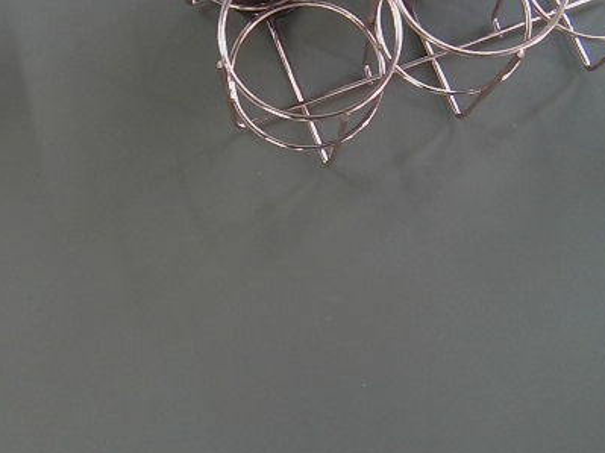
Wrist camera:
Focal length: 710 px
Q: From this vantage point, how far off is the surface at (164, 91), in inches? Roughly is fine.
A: Approximately 18 inches
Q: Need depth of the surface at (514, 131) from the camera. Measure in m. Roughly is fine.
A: Approximately 0.45 metres
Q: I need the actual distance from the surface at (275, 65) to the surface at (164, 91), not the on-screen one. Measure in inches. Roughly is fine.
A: Approximately 3 inches
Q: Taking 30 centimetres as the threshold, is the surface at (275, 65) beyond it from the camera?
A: Yep
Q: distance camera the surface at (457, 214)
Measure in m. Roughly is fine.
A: Approximately 0.44 metres
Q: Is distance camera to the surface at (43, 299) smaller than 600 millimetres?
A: Yep
